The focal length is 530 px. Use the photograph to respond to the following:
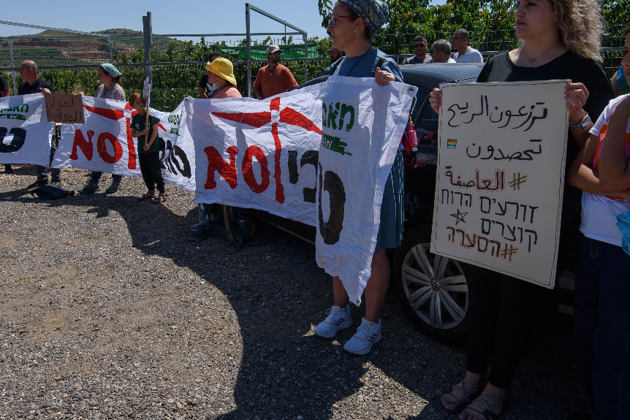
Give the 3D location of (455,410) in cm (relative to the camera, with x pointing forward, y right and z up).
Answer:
(275, 69, -99)

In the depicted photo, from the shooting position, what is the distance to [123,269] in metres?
4.55

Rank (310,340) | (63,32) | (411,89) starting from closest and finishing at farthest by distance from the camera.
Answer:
(411,89)
(310,340)
(63,32)

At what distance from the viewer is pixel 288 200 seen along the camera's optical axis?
4.33 meters

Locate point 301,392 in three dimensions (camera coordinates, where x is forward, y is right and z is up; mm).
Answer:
(2892, -76, -959)

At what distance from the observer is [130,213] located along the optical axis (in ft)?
20.4

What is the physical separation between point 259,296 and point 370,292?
114 cm

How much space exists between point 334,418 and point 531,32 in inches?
79.7

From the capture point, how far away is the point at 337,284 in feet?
11.1

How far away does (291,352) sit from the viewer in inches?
129

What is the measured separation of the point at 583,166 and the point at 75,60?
598 inches

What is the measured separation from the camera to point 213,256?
15.9 ft

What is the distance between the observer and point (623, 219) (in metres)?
2.02

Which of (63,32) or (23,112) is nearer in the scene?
(23,112)

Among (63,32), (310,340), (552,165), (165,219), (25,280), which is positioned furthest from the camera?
(63,32)

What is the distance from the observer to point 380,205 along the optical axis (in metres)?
2.83

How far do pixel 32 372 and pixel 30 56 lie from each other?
13.3 metres

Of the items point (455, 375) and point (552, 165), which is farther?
point (455, 375)

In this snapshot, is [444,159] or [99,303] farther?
[99,303]

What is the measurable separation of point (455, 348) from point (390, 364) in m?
0.42

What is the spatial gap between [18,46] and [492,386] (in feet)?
46.5

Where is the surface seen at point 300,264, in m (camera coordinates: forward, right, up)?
(4.60, -0.13, -0.46)

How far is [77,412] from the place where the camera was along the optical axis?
271cm
